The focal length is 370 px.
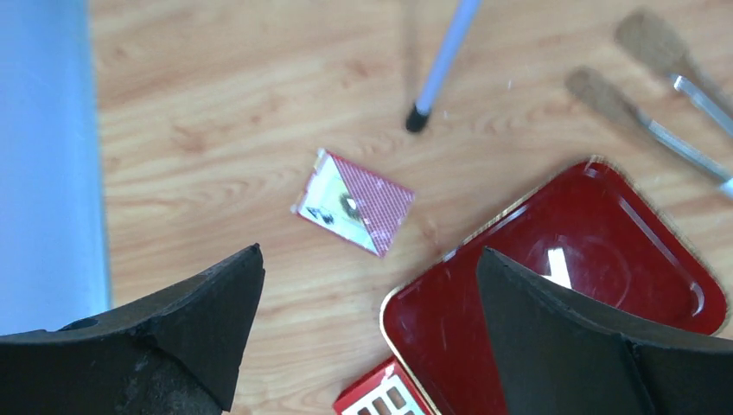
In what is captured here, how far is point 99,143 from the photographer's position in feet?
1.308

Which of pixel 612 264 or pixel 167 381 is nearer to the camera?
pixel 167 381

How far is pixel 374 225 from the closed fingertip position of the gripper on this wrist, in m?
0.176

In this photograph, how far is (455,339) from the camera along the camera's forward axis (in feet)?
1.055

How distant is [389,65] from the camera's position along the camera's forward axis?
365 mm

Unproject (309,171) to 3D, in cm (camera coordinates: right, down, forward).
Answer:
(-6.1, -3.8, 36.1)

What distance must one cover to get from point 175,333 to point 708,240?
0.392m

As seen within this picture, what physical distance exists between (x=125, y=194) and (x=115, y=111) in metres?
0.094

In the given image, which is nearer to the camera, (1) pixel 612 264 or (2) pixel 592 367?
(2) pixel 592 367

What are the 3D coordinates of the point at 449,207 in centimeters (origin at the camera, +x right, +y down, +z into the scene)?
(6.9, -0.4, 33.9)

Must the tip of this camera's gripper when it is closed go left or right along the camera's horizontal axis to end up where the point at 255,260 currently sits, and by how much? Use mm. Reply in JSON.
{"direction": "left", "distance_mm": 42}

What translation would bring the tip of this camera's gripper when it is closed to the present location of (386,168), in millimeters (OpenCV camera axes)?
(14, -58, 202)

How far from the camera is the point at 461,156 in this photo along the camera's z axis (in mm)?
344

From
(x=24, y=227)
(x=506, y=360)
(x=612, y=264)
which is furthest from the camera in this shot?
(x=24, y=227)

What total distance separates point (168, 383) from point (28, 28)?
1.724ft

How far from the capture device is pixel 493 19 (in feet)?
1.170

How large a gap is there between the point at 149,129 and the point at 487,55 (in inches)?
13.86

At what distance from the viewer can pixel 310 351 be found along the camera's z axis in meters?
0.339

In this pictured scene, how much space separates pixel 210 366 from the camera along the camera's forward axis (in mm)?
100

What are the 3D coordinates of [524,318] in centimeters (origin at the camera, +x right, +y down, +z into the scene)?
(4.3, 3.0, 10.5)

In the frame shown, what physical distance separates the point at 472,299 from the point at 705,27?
1.046 feet

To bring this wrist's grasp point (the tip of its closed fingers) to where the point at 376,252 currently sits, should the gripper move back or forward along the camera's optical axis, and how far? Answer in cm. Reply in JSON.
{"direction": "forward", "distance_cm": 17.2}

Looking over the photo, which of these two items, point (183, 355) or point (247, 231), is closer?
point (183, 355)

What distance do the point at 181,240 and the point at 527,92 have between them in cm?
36.2

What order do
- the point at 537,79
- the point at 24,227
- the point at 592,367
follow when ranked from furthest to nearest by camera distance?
the point at 24,227
the point at 537,79
the point at 592,367

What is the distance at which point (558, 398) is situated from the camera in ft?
0.281

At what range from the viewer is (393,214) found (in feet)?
1.063
